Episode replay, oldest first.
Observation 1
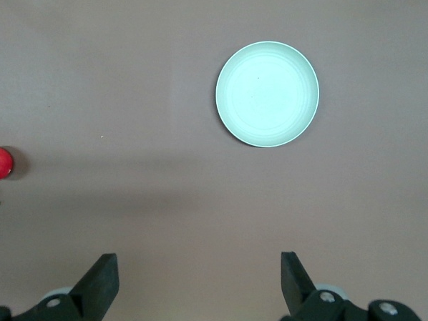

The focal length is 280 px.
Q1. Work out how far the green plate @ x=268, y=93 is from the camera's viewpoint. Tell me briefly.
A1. About 61.5 centimetres from the camera.

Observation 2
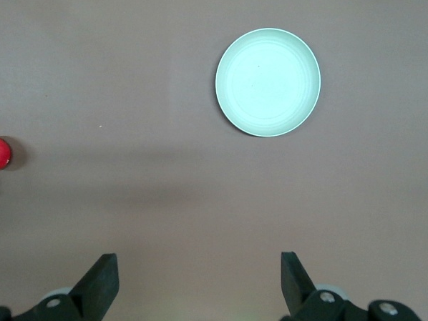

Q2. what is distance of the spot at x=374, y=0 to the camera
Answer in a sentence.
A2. I'd say 57.9 centimetres.

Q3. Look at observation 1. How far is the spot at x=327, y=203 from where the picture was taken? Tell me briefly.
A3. Depth: 65.4 centimetres.

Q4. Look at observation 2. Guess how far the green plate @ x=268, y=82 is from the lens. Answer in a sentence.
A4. The green plate @ x=268, y=82 sits about 60.4 centimetres away.

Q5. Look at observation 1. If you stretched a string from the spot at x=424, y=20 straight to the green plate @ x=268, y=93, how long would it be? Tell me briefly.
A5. Estimated: 38.0 centimetres.

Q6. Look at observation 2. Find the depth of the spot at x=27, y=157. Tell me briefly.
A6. Somewhere near 62.3 centimetres.

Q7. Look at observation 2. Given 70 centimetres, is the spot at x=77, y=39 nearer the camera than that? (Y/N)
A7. Y.

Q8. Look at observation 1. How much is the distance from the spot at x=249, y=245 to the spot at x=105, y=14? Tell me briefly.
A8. Straight line: 61.1 centimetres.

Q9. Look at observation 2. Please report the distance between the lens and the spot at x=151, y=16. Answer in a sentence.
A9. I'd estimate 57.7 centimetres.

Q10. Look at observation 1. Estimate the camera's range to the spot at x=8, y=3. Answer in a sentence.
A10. That's 57.9 centimetres.

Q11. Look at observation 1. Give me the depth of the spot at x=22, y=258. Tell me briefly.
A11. About 65.9 centimetres from the camera.

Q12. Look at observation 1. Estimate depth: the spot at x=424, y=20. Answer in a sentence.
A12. The spot at x=424, y=20 sits about 59.8 centimetres away.

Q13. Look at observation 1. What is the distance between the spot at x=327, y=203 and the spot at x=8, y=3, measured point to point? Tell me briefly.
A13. ~82.6 centimetres

